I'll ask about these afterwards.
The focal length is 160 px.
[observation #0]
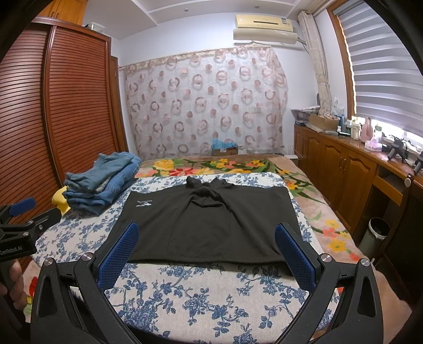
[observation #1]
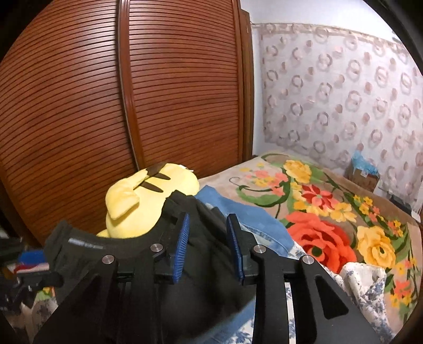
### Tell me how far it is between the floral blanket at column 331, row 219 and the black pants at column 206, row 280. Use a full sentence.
The direct distance between the floral blanket at column 331, row 219 and the black pants at column 206, row 280 works out to 0.78 m.

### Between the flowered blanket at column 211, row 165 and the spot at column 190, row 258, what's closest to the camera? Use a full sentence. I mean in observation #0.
For the flowered blanket at column 211, row 165 versus the spot at column 190, row 258, closer to the camera is the spot at column 190, row 258.

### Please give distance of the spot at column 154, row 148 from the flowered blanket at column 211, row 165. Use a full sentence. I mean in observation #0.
The distance from the spot at column 154, row 148 to the flowered blanket at column 211, row 165 is 1.29 m.

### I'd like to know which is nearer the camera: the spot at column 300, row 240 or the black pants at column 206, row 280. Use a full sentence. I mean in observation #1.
When the spot at column 300, row 240 and the black pants at column 206, row 280 are compared by distance to the camera, the closer is the black pants at column 206, row 280.

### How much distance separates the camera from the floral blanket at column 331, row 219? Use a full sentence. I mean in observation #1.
The floral blanket at column 331, row 219 is at a depth of 0.61 m.

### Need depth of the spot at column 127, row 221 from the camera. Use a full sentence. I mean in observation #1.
Seen from the camera, the spot at column 127, row 221 lies at a depth of 0.45 m.

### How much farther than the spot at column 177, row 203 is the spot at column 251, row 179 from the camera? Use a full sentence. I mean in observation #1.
Taking the spot at column 177, row 203 as the reference, the spot at column 251, row 179 is farther away by 0.72 m.

